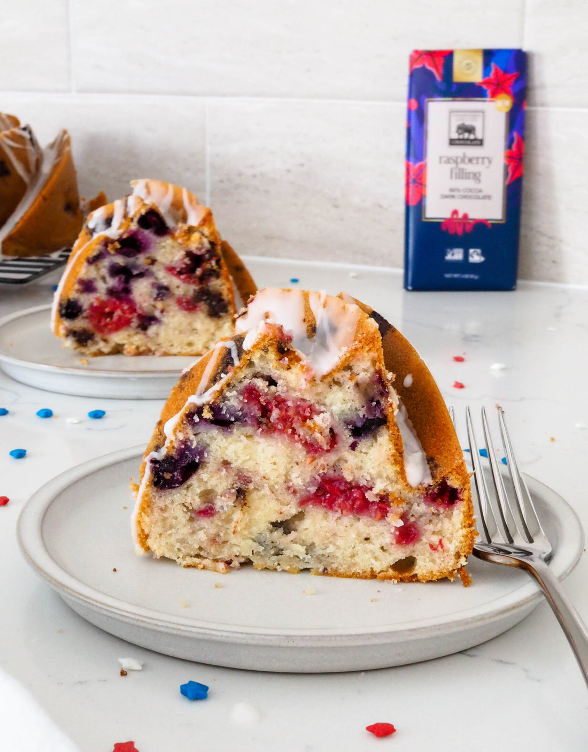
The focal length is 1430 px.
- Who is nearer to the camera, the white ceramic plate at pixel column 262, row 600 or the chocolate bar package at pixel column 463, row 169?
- The white ceramic plate
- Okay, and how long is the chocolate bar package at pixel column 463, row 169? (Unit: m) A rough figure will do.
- 0.16 m
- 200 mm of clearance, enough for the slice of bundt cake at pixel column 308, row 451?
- Yes
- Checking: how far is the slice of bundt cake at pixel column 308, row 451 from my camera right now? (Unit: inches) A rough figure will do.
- 20 in
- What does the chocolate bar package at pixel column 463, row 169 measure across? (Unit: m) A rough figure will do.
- 0.08 m
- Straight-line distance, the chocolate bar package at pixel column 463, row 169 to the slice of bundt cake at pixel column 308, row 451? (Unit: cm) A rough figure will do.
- 48 cm
